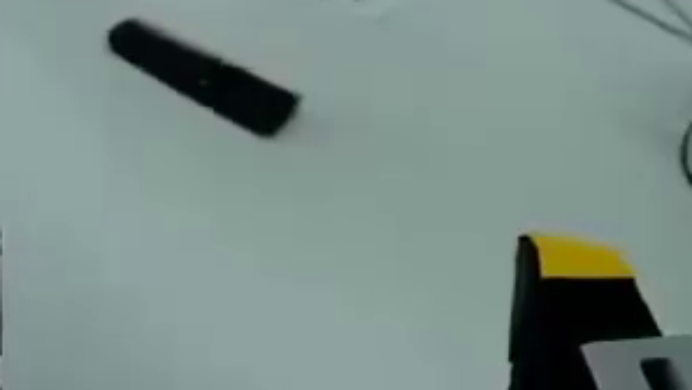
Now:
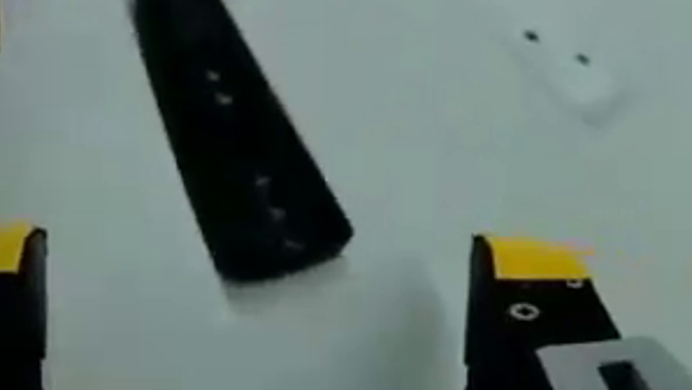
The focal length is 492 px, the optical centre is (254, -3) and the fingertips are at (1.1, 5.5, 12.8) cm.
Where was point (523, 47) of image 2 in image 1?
[322, 0]
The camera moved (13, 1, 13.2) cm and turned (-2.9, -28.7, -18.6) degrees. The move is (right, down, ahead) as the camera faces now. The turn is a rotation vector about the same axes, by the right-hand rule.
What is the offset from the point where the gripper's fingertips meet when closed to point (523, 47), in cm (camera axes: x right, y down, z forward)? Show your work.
Same point in image 1: (322, 0)
Lens distortion: too large to triangulate
Depth by eye ≈ 24.0 cm
Right of the camera ≈ 14.8 cm
Down from the camera ≈ 2.7 cm
From the fingertips = (right, down, depth) - fingertips = (14.8, 2.7, 24.0) - (1.1, 5.5, 12.8) = (13.7, -2.8, 11.2) cm
If I closed now, would that point be between the fingertips? no
